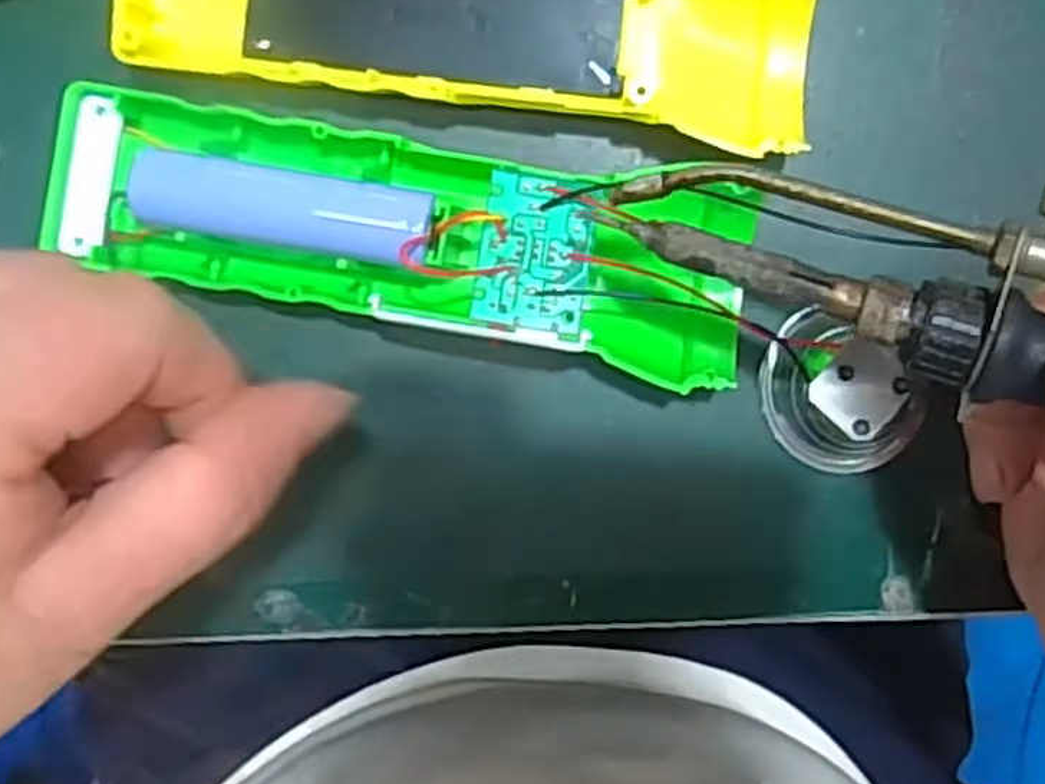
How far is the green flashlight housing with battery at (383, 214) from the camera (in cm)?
23.9
